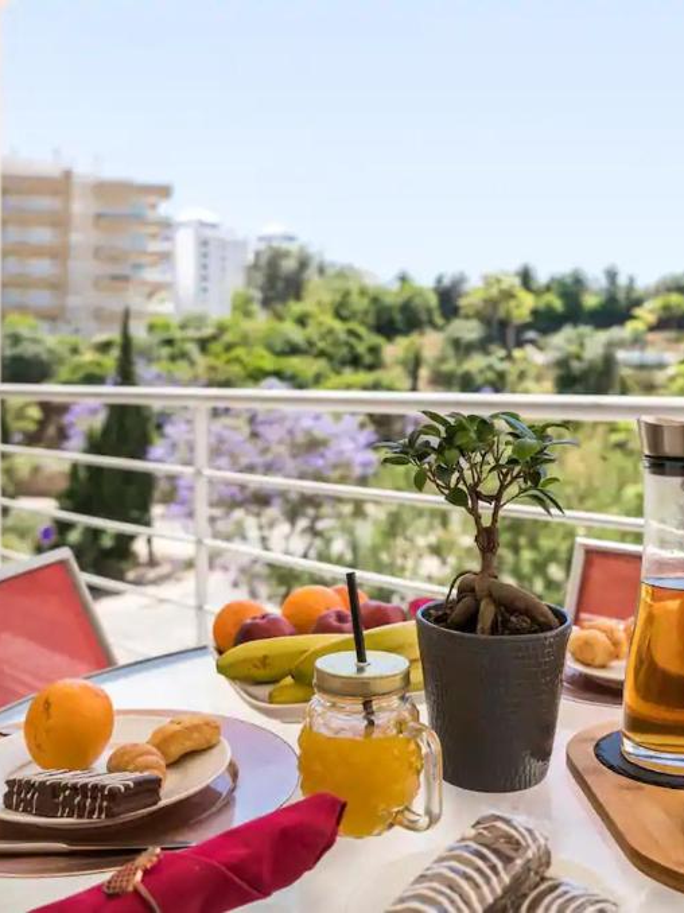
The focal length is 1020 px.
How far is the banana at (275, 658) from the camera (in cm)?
87.4
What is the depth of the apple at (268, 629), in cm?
94.5
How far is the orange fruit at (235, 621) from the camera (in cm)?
99.8
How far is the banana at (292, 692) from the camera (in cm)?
84.2
